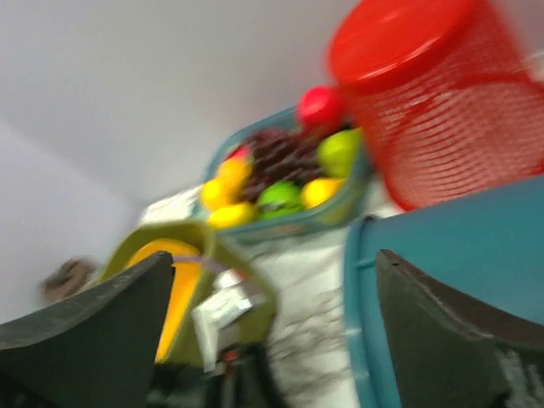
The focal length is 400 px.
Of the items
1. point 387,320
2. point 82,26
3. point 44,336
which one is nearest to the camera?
point 44,336

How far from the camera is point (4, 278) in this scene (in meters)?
0.876

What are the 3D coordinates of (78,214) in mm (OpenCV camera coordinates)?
(-492, 27, 1032)

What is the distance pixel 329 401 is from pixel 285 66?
0.500 m

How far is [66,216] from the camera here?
1012 millimetres

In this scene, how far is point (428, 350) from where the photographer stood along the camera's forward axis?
0.297 ft

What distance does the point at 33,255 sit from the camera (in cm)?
93.1

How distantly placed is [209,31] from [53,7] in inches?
10.20

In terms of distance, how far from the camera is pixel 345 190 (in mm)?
534

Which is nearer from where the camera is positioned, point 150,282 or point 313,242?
point 150,282

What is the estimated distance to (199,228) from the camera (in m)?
0.547

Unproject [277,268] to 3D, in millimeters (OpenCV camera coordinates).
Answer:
(9, 104, 643)

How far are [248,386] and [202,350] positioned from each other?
6.20 inches

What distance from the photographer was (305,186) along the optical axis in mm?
614

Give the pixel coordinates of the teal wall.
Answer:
(500, 246)

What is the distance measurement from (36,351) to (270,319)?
20.71 inches

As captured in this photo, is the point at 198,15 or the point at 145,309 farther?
the point at 198,15

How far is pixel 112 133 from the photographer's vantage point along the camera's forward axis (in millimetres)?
891
